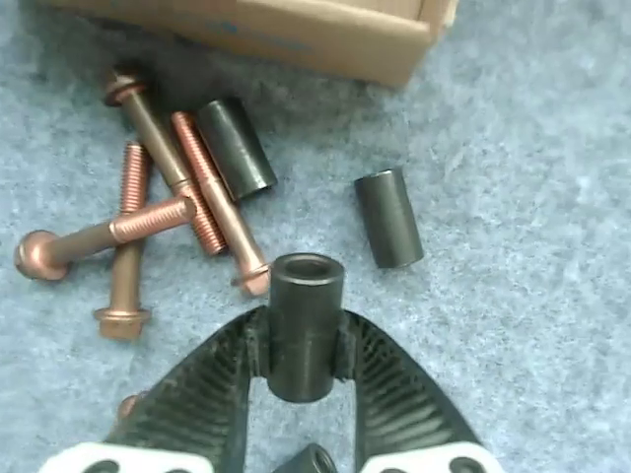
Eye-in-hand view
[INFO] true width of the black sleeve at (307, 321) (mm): 17
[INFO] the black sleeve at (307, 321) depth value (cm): 10.7
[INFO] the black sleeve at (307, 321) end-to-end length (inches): 1.5
